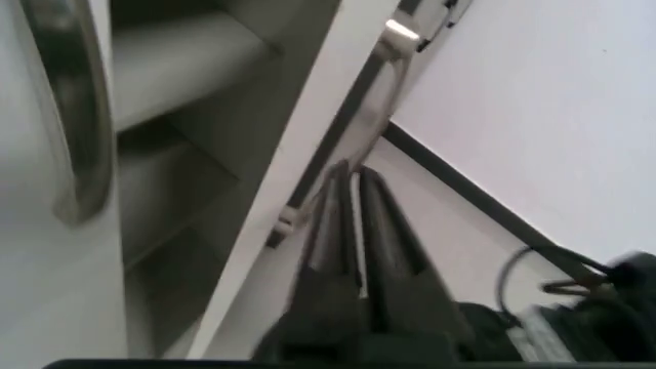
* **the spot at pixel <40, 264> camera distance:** 5.6 inches
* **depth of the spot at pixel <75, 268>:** 6.5 inches
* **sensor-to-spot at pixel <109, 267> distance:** 7.5 inches
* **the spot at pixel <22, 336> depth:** 6.2 inches
